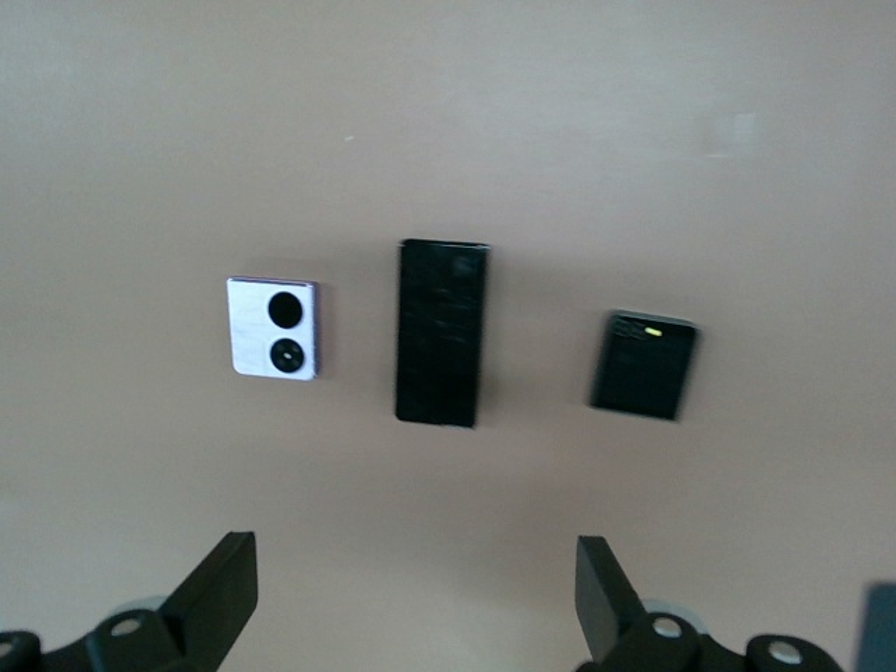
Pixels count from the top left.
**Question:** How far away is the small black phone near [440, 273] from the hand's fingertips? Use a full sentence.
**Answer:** The distance separating the small black phone near [440, 273] from the fingertips is 11.4 inches.

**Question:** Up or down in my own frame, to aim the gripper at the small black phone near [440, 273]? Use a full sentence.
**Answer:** To aim directly at the small black phone near [440, 273], the end effector must shift, in its own frame, up.

